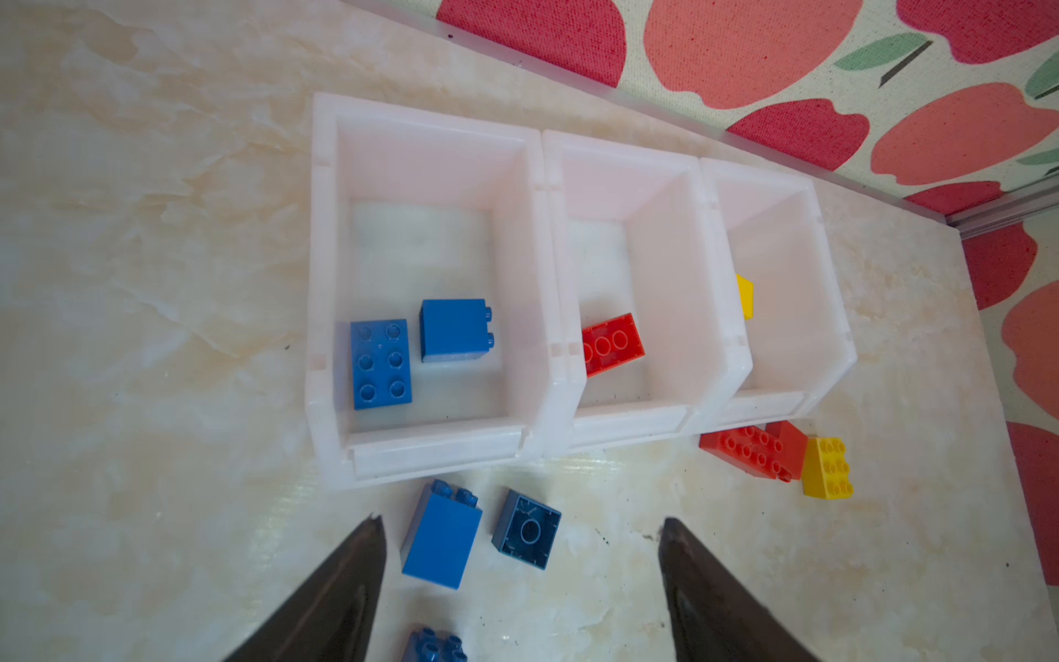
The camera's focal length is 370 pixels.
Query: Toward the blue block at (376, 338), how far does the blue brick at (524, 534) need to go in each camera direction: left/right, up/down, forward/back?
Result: 86 mm to the left, 112 mm up, 10 mm back
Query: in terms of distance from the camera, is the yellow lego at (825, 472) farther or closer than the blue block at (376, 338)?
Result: farther
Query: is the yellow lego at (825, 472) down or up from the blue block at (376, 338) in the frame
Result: down
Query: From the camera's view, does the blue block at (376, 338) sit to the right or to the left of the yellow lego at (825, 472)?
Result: left
